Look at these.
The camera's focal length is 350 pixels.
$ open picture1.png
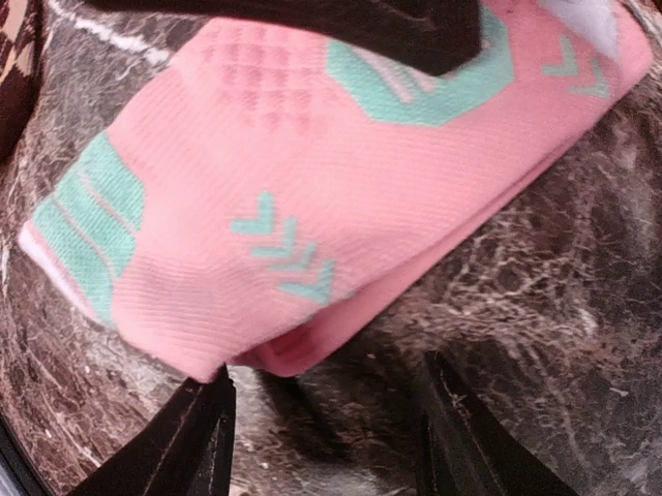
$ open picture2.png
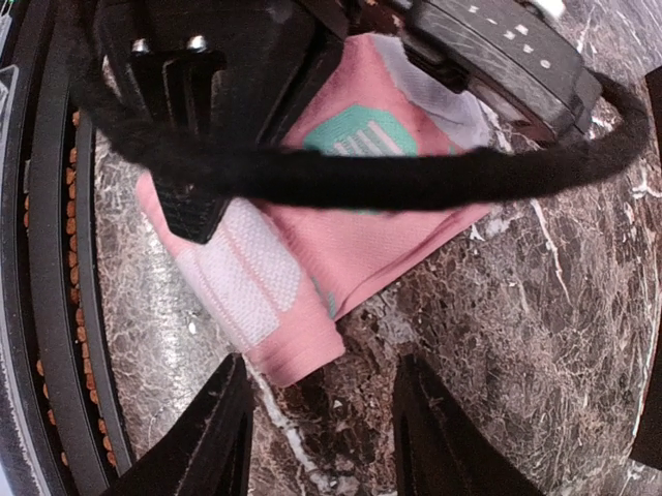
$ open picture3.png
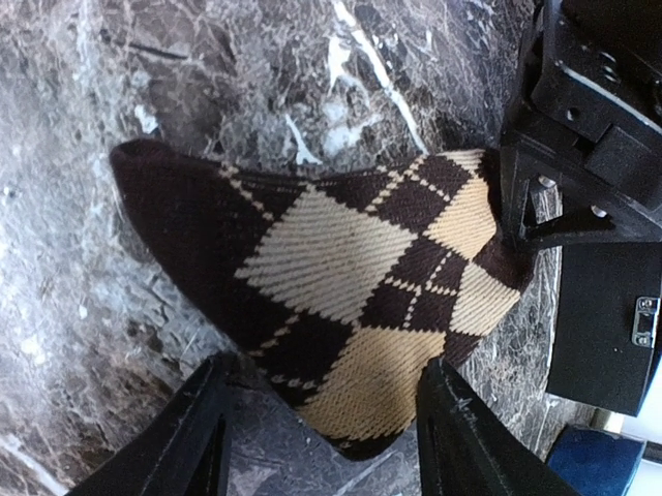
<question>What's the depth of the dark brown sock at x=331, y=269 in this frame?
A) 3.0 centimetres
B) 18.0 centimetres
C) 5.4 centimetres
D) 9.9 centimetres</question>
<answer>D) 9.9 centimetres</answer>
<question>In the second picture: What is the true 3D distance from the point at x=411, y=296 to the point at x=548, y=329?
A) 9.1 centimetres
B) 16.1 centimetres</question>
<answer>A) 9.1 centimetres</answer>
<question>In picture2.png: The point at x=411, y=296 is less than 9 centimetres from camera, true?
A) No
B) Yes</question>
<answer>A) No</answer>
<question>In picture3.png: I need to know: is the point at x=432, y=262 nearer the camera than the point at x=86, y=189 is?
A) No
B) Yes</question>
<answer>A) No</answer>
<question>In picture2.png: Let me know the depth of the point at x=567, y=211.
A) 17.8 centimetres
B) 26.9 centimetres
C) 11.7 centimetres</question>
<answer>A) 17.8 centimetres</answer>
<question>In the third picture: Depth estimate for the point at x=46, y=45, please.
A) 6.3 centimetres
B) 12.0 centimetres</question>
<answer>A) 6.3 centimetres</answer>
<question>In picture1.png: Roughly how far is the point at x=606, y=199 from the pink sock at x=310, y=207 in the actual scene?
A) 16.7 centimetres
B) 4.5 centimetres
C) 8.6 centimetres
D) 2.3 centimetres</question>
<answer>C) 8.6 centimetres</answer>
